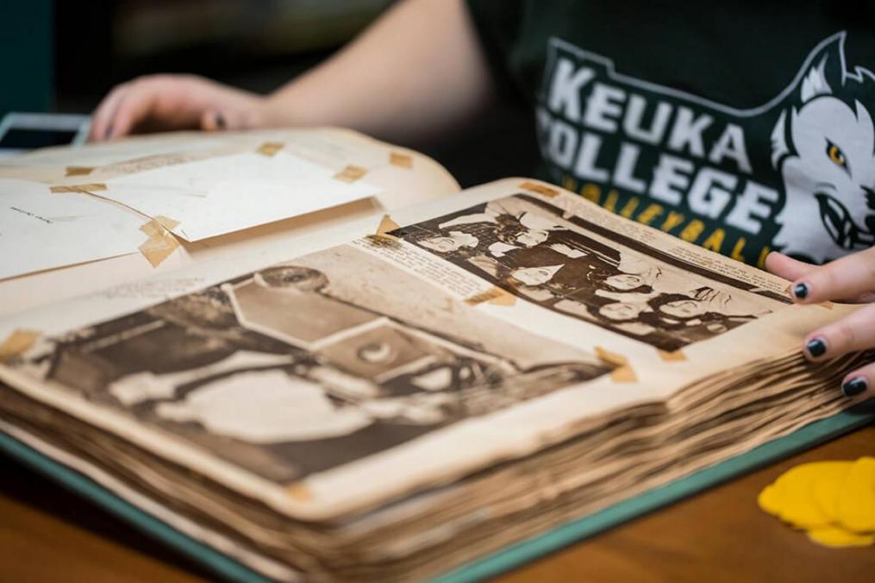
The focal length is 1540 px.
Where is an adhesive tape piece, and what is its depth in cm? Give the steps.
Position in the image: (79, 188)
Edge pixels: (51, 190), (106, 186)
Span in pixels = sqrt((106 - 51)^2 + (190 - 186)^2) = 55 px
True span: about 3.2 cm
Distance from the camera = focal length * true span / span in pixels = 1540 * 3.2 / 55 = 89.6 cm
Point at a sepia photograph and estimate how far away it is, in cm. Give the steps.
Position in the image: (309, 365)
Edge pixels: (25, 365), (607, 365)
Span in pixels = 607 - 25 = 582 px
True span: about 26.8 cm
Distance from the camera = focal length * true span / span in pixels = 1540 * 26.8 / 582 = 70.9 cm
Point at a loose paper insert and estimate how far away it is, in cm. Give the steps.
Position in the image: (233, 192)
Edge pixels: (104, 195), (374, 187)
Span in pixels = sqrt((374 - 104)^2 + (195 - 187)^2) = 270 px
True span: about 15.7 cm
Distance from the camera = focal length * true span / span in pixels = 1540 * 15.7 / 270 = 89.5 cm
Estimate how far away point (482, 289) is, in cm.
78.6
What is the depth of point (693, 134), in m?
1.048
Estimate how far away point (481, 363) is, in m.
0.717
